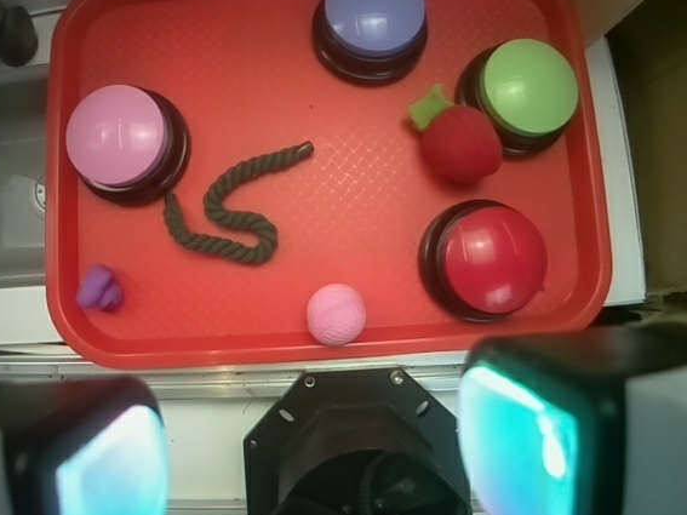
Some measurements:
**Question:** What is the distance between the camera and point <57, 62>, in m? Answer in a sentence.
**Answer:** The distance from the camera to point <57, 62> is 0.27 meters.

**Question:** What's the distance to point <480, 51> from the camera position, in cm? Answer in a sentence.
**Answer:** The distance from the camera to point <480, 51> is 31 centimeters.

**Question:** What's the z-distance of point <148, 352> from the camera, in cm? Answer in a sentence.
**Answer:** Point <148, 352> appears at a camera distance of 27 centimeters.

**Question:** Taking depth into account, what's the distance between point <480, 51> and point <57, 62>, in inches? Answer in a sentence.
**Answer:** The vector from point <480, 51> to point <57, 62> has a length of 13 inches.

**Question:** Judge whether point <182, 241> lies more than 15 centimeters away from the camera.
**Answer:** Yes

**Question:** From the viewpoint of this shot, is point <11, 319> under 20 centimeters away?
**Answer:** No

